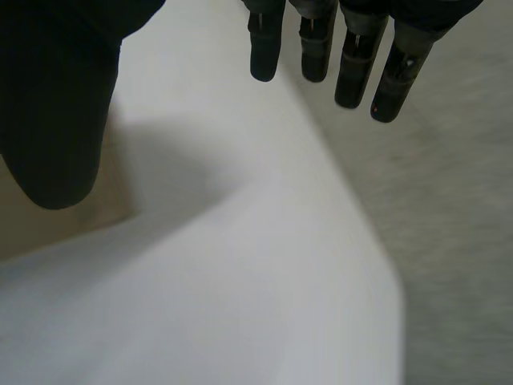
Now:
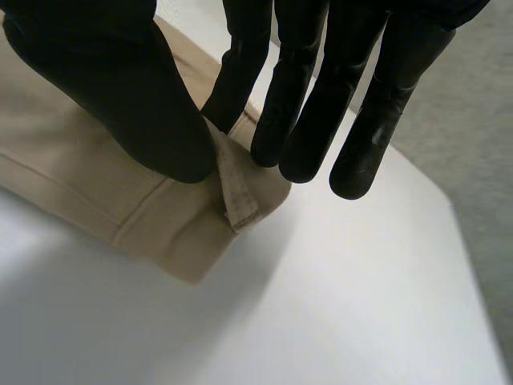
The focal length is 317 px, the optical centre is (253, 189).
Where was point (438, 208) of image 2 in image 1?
[388, 307]
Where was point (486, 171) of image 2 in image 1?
[446, 277]
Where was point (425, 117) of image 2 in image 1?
[407, 205]
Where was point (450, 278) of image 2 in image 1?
out of view
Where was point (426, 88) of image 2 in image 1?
[418, 178]
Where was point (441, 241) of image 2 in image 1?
[380, 352]
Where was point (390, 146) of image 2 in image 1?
[363, 221]
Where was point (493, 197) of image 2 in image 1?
[443, 303]
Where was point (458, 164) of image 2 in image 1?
[422, 261]
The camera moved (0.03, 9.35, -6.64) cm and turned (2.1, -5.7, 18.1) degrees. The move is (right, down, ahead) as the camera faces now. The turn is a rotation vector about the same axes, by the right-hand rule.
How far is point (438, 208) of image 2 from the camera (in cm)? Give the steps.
Same point in image 1: (388, 307)
Lens distortion: small
With the camera's turn undone = (388, 307) rotated by (-2.1, 5.7, -18.1) degrees = (463, 271)
Shift in y = 271 - 208 = 63 px
Pixels from centre = 271 - 189 = 82 px
Depth = (focal length * move down - pixels from centre * move ahead) / shift = (317 * 9.35 - 82 * (-6.64)) / 63 = (2963.95 - (-544.48)) / 63 = 3508.43 / 63 = 55.7 cm
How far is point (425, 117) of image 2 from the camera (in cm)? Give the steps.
Same point in image 1: (407, 205)
Lens distortion: small
With the camera's turn undone = (407, 205) rotated by (-2.1, 5.7, -18.1) degrees = (447, 161)
Shift in y = 161 - 117 = 44 px
Pixels from centre = 161 - 189 = -28 px
Depth = (focal length * move down - pixels from centre * move ahead) / shift = (317 * 9.35 - (-28) * (-6.64)) / 44 = (2963.95 - 185.92) / 44 = 2778.03 / 44 = 63.1 cm
